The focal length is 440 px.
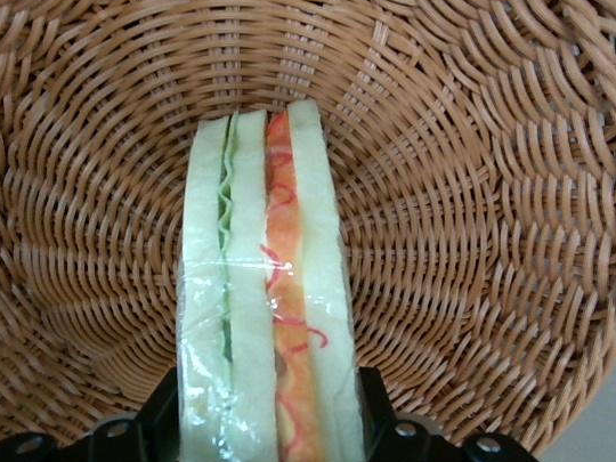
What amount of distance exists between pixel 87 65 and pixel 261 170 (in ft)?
0.282

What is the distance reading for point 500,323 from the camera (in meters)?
0.202

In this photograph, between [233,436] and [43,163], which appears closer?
[233,436]

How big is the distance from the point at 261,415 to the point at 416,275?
11.3 centimetres

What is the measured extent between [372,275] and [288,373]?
3.76 inches

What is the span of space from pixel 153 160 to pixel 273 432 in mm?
121

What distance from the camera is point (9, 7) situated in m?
0.149

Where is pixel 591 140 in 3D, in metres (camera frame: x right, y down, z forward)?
(0.096, -0.030, 0.149)

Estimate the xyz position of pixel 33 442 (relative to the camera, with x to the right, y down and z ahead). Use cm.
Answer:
(-6.7, 5.2, 10.7)

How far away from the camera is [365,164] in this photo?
0.608 feet

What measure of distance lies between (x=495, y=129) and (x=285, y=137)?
3.35 inches

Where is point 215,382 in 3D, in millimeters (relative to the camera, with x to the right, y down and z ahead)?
(-24, 39, 114)

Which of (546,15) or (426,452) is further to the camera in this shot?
(546,15)

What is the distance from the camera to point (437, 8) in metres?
0.154

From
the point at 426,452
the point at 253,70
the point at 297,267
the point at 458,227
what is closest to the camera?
the point at 426,452

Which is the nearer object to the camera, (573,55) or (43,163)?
(573,55)

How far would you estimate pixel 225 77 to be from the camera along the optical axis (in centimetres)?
17.4

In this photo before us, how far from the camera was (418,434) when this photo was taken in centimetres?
10.9

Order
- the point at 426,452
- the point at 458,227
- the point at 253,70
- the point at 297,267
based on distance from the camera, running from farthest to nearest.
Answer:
the point at 458,227 > the point at 253,70 > the point at 297,267 > the point at 426,452

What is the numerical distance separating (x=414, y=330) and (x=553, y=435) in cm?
7.1

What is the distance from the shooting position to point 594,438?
0.252 metres

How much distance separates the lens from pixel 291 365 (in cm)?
11.6

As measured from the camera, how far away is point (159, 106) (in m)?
0.175
